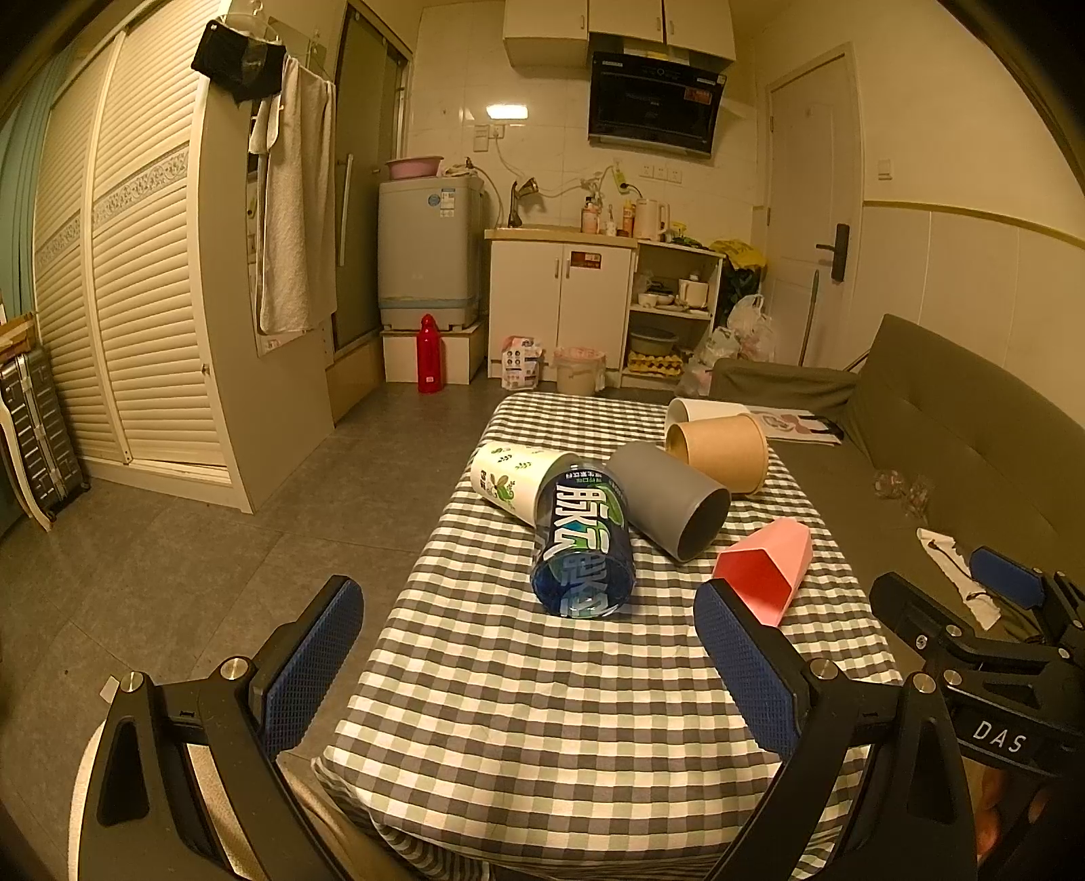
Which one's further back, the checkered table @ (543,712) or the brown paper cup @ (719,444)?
I think the brown paper cup.
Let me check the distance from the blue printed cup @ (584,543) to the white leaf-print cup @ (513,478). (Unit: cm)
About 10.8 centimetres, straight-line.
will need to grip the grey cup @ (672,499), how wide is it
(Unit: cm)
Approximately 6.5 centimetres.
